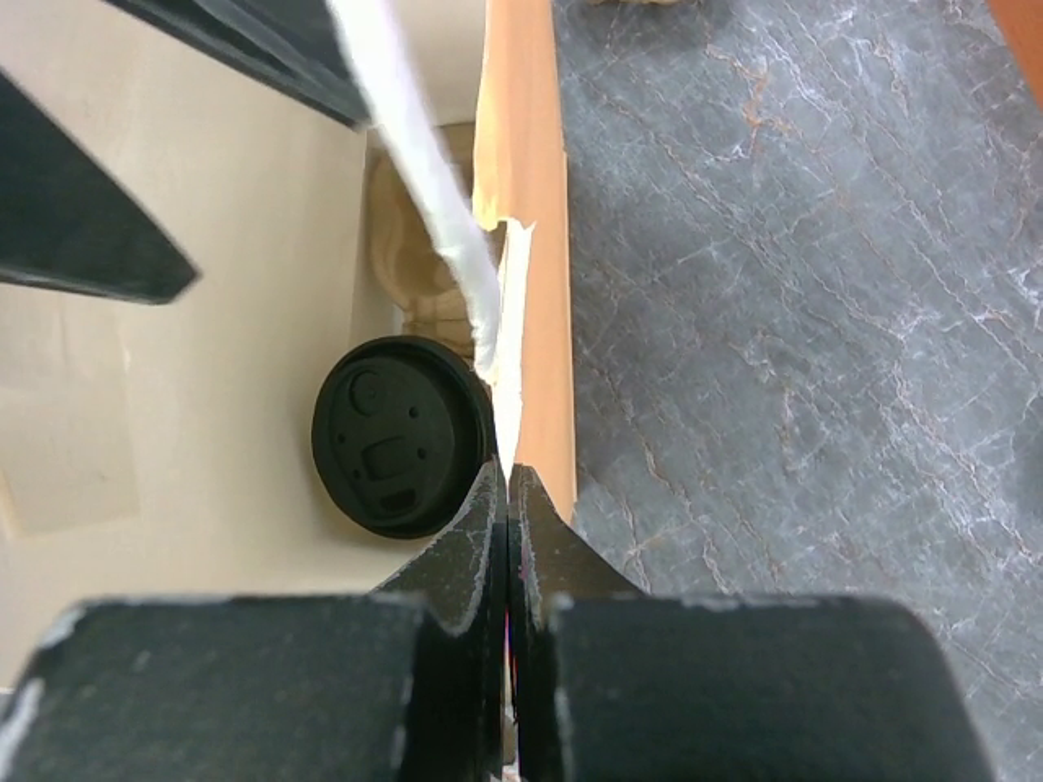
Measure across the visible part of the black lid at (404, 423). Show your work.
True size ≈ 8.2 cm
Edges: (349, 514), (449, 350)
Size in pixels = √((449 - 349)² + (514 - 350)²) = 192 px
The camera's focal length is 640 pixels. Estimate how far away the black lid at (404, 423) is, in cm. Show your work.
Distance = focal length × true size / size in pixels = 640 × 8.2 / 192 = 27.3 cm
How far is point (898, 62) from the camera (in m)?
0.371
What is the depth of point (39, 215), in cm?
11.7
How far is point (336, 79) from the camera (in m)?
0.088
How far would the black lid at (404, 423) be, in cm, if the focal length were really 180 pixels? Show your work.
Distance = focal length × true size / size in pixels = 180 × 8.2 / 192 = 7.7 cm
